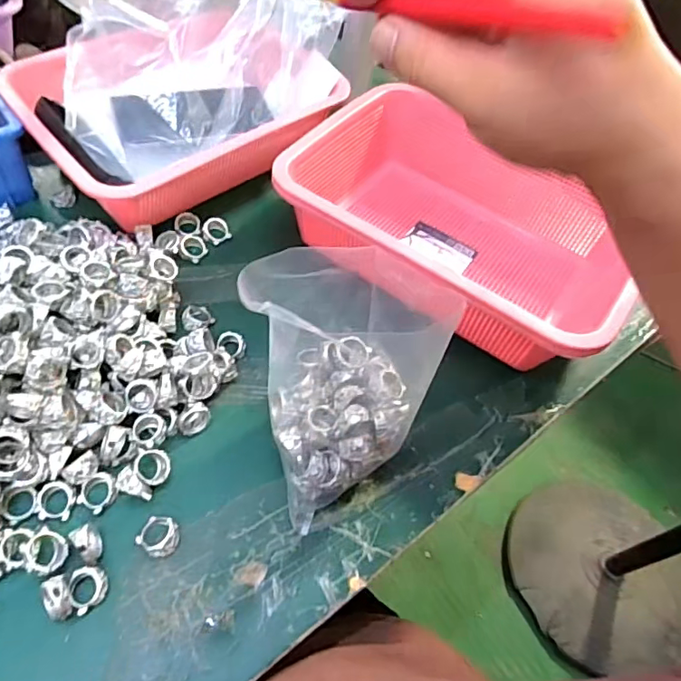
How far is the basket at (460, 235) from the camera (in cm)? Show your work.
Endpoints: (302, 136), (622, 329)
True size ≈ 34.5 cm
Apparent size = √((622 - 302)² + (329 - 136)²) = 374 px
Focal length ≈ 530 px
Depth = focal length × true size / apparent size = 530 × 34.5 / 374 = 48.9 cm
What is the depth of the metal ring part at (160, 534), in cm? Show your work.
Endpoints: (135, 538), (180, 538)
True size ≈ 2.9 cm
Apparent size = 180 - 135 = 45 px
Depth = focal length × true size / apparent size = 530 × 2.9 / 45 = 34.2 cm
